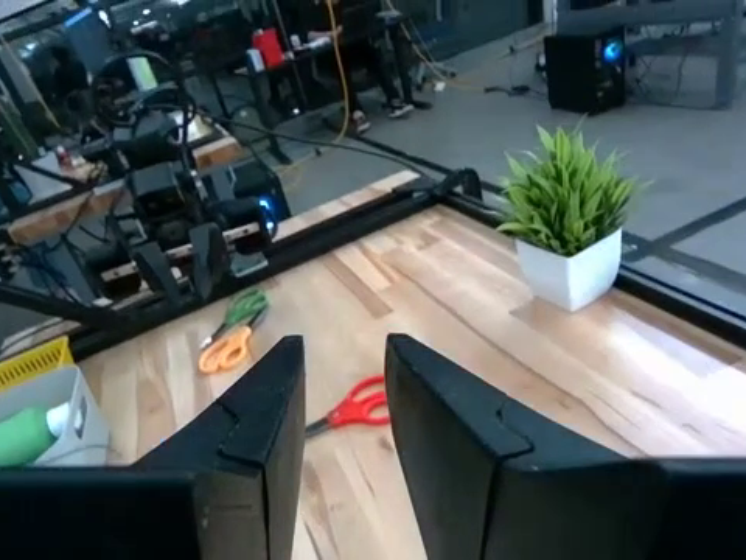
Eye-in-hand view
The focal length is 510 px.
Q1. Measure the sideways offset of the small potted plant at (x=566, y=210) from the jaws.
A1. Right 21.9 cm.

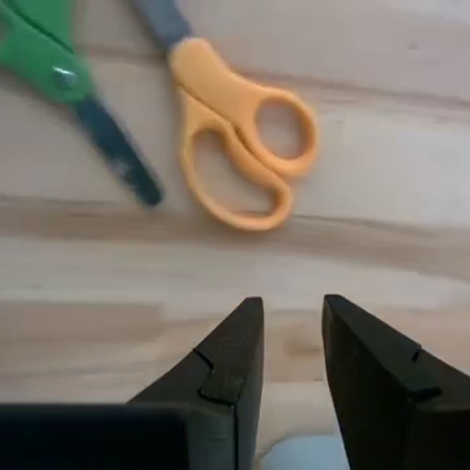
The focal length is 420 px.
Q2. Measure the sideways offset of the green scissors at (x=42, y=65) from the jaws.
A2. Left 8.2 cm.

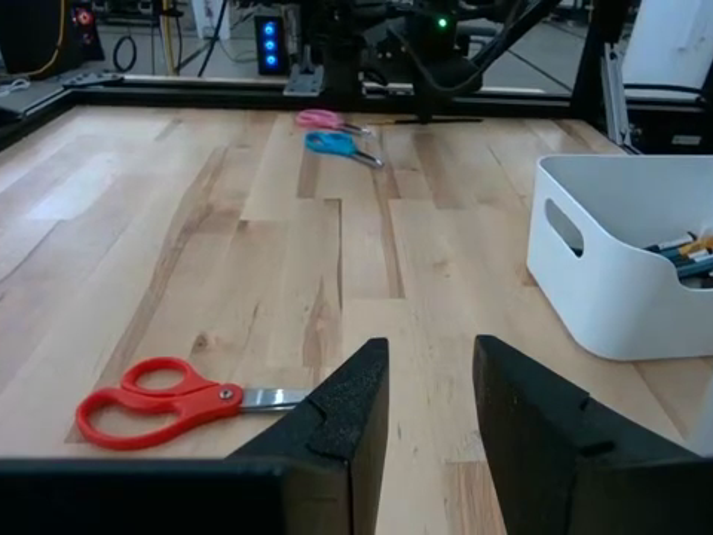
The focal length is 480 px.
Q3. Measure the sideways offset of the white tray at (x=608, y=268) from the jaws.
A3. Right 11.2 cm.

